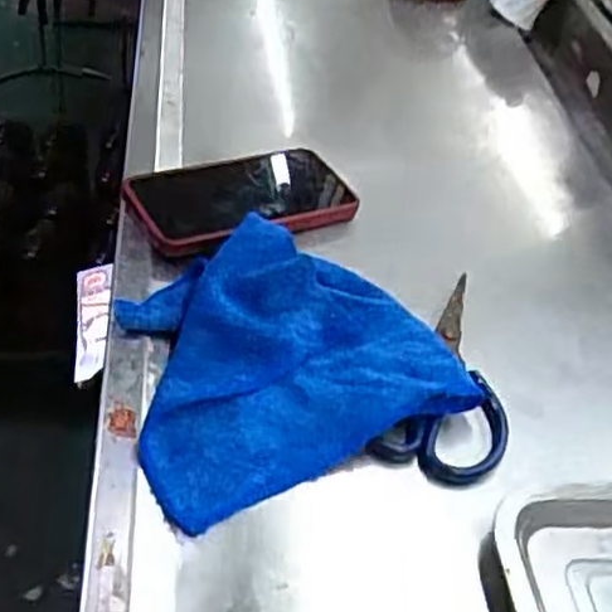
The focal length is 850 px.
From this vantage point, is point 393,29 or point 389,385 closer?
point 389,385

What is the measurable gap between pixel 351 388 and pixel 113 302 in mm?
153

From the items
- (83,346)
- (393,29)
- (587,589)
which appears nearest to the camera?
(587,589)

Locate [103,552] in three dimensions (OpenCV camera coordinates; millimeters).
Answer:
(-98, 119, 405)

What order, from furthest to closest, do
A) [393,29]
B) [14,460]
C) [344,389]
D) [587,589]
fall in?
[14,460]
[393,29]
[344,389]
[587,589]

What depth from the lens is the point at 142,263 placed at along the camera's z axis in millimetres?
552

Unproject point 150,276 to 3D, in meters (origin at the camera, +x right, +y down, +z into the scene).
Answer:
(-0.102, -0.019, 0.549)

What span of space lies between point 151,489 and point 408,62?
0.768 metres

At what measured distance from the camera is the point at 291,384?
0.499m

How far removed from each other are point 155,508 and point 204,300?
0.459 feet

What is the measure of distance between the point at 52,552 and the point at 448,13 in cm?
86.9

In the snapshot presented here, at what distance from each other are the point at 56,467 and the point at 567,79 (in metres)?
0.857

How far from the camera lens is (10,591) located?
1.087 m

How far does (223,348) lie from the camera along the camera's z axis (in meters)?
0.504

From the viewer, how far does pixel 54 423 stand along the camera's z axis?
127.1 centimetres

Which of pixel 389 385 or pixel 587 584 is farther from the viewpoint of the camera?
pixel 389 385

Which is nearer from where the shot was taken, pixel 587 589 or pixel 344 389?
pixel 587 589

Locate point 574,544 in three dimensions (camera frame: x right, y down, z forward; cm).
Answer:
(14.1, 12.6, 46.4)

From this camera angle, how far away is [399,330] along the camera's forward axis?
21.36 inches

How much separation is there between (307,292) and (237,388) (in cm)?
8.8

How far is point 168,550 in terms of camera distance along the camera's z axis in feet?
1.386

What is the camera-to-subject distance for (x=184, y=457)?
1.501 ft

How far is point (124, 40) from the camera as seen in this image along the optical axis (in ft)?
6.280
